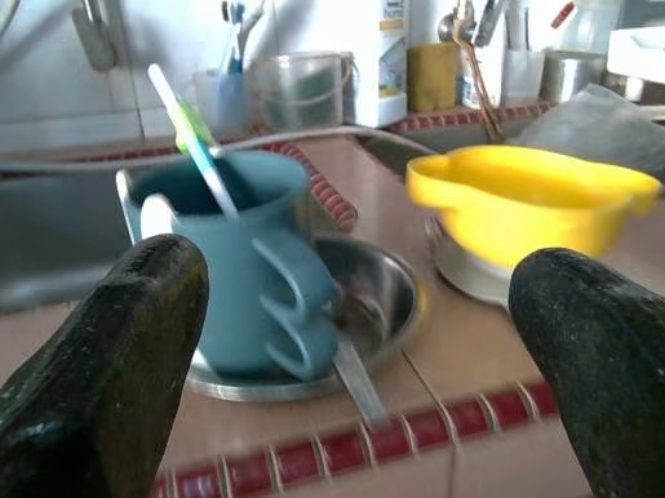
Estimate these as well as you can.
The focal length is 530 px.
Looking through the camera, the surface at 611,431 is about 0.073 m away.
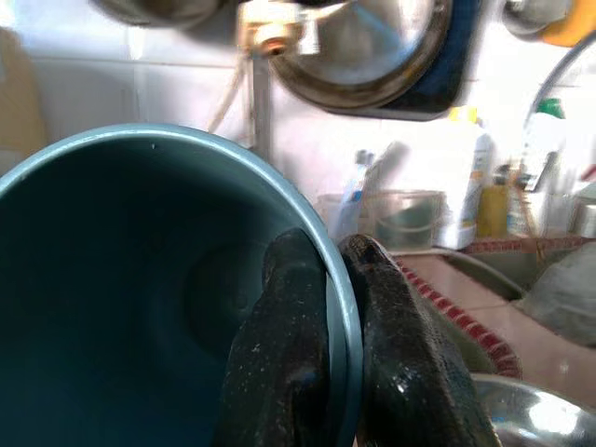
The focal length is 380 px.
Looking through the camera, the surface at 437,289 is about 0.475 m away.
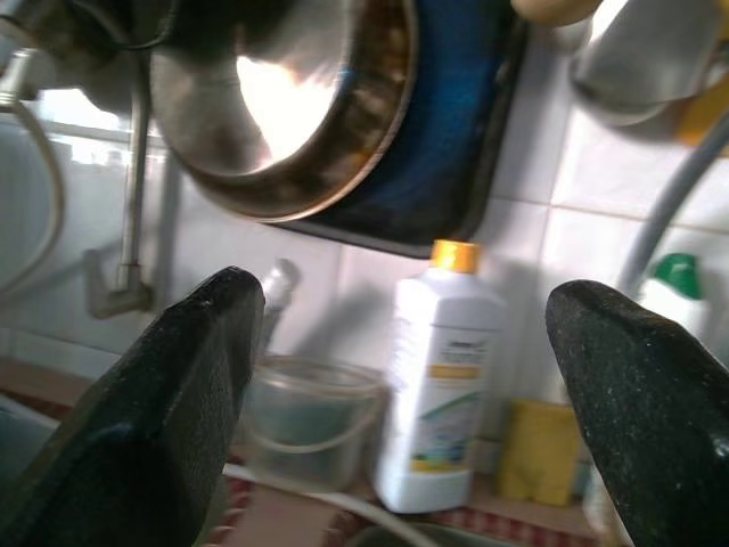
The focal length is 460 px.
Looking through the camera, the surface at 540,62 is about 0.413 m away.
